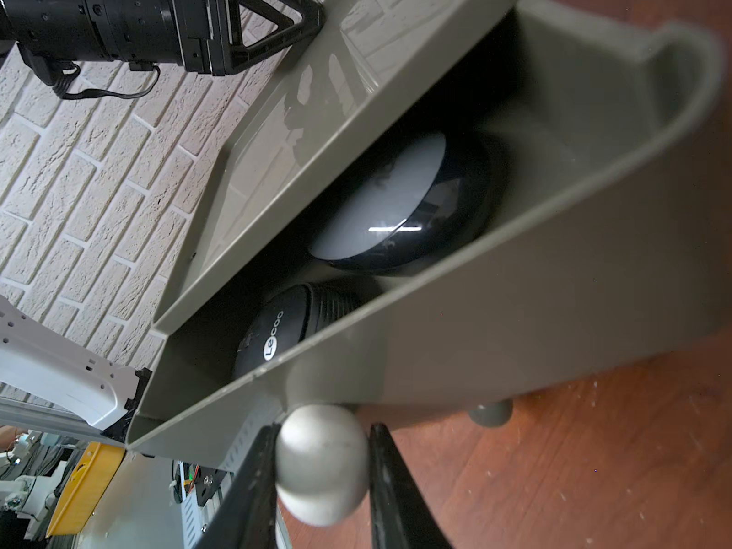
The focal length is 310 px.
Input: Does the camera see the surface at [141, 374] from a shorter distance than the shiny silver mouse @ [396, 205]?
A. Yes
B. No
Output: B
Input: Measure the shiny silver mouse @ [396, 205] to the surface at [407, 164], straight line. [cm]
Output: 1.8 cm
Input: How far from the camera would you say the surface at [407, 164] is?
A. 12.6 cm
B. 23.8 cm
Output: A
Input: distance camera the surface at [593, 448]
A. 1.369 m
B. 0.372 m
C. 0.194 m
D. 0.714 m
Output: C
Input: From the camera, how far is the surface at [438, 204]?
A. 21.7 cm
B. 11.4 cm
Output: B
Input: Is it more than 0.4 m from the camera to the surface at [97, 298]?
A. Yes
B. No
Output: A
